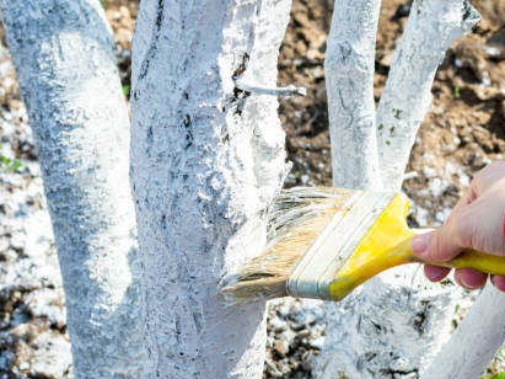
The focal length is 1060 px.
Query: Compute the real length of the brush bristle. I need it in meters.
Result: 0.10 metres, roughly.
